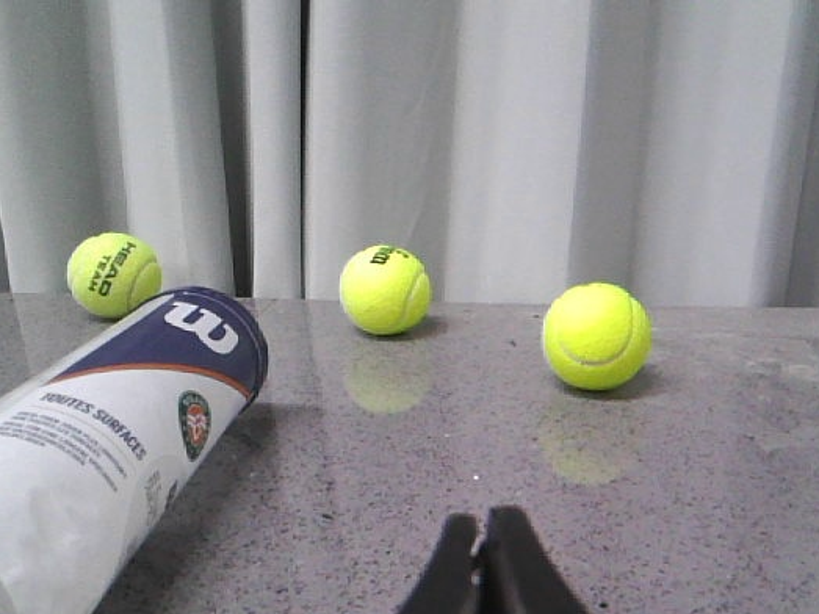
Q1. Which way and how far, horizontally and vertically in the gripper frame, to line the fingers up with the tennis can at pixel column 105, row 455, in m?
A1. 0.132 left; 0.052 down

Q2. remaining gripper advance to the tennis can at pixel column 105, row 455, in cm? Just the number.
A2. 13.6

